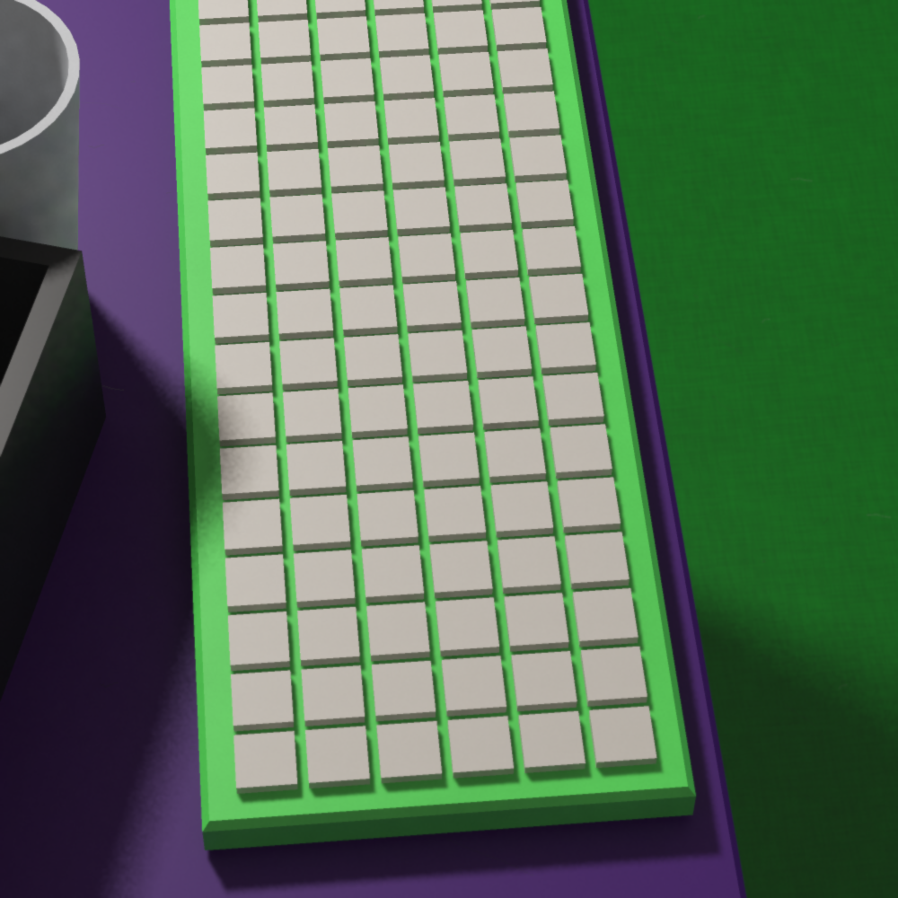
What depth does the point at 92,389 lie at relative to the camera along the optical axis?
78.5 centimetres

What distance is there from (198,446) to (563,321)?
0.381 ft

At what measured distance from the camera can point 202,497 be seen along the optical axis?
77.2cm

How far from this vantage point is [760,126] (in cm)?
200.7

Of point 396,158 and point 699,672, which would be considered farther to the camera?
point 396,158

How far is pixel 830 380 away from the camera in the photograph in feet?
6.12

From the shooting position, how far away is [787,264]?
6.322ft

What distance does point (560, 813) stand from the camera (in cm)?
71.9

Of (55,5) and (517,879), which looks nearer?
(517,879)

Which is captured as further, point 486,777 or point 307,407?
point 307,407

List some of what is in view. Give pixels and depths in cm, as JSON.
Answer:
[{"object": "keyboard", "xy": [409, 432], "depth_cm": 78.6}]

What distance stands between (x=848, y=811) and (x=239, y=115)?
0.93 metres

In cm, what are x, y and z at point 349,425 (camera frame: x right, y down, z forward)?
(-2.9, -0.7, 78.8)

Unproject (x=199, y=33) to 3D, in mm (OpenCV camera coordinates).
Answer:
(-81, -135, 882)

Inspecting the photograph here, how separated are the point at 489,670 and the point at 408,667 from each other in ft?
0.07

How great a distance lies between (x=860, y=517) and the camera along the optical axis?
1797 mm

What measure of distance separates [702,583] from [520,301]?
3.187 ft

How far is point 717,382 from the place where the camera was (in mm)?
1863
